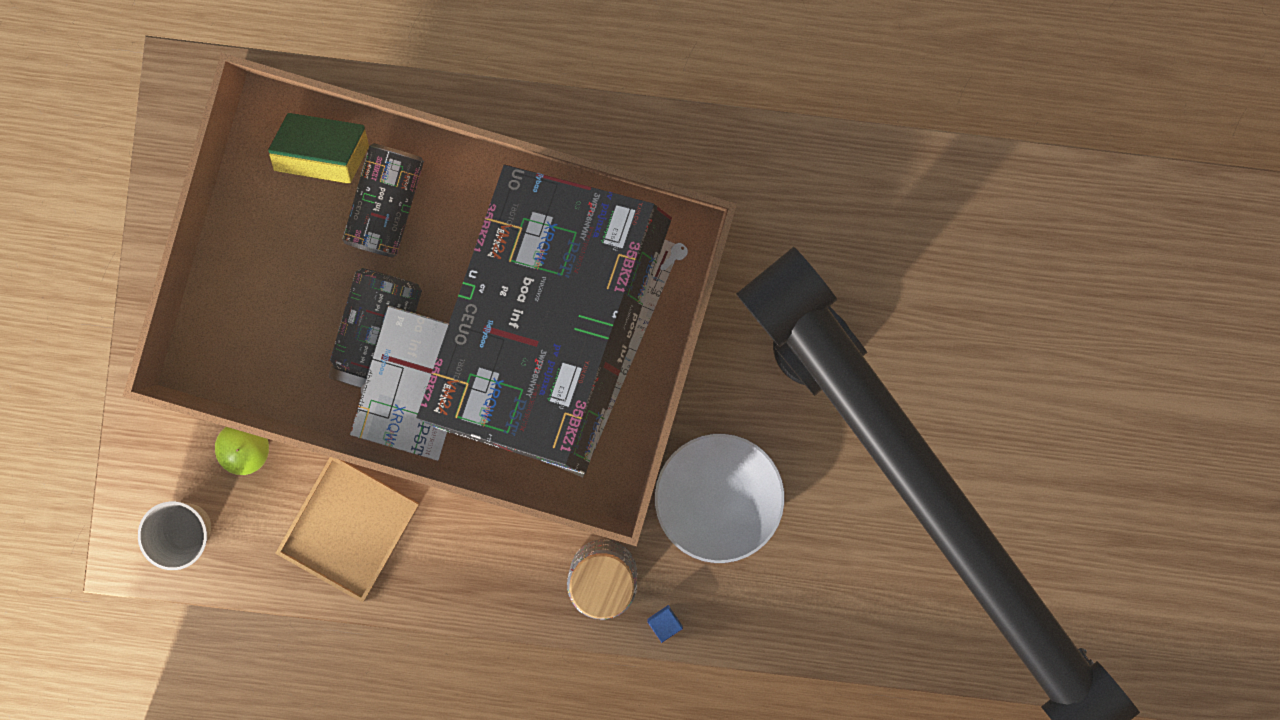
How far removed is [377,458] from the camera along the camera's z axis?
3077 millimetres

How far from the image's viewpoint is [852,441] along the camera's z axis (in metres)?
3.188

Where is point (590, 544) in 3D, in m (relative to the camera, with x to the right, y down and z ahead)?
(-0.058, 0.216, 3.157)

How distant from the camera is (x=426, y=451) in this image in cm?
304.4

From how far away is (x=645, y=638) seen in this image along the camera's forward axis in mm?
3197

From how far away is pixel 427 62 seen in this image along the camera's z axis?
3774 millimetres

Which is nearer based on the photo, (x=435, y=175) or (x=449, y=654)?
(x=435, y=175)

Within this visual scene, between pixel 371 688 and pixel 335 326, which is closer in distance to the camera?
pixel 335 326

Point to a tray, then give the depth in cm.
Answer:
(347, 528), 319.0 cm

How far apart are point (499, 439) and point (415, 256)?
33.5 centimetres

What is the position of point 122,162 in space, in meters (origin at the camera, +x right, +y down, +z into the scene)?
(-0.726, -0.277, 3.779)

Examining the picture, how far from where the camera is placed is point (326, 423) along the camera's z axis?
3.185 metres

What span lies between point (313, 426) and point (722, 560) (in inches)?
20.02

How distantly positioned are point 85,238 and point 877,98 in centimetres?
112.9

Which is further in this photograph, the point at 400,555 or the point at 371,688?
the point at 371,688

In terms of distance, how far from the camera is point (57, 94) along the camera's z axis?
12.388 feet

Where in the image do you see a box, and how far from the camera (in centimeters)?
(545, 317), 295.3 centimeters

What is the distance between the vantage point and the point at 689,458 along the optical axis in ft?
10.405

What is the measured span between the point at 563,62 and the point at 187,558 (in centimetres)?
100.7
